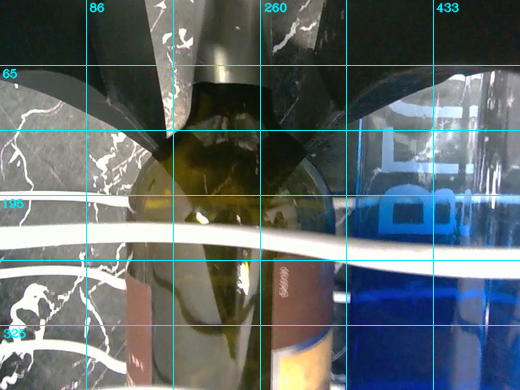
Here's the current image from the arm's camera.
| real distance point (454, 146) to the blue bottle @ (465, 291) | 60 mm |
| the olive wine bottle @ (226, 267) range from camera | 97 mm |
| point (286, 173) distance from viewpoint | 109 mm |
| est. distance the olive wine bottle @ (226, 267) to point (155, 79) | 79 mm |
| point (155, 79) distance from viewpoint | 132 mm |
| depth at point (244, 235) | 69 mm |
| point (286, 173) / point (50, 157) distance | 140 mm |
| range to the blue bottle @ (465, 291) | 154 mm |
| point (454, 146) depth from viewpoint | 151 mm |
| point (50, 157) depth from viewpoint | 179 mm |
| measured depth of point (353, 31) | 85 mm |
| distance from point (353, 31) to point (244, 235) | 56 mm |
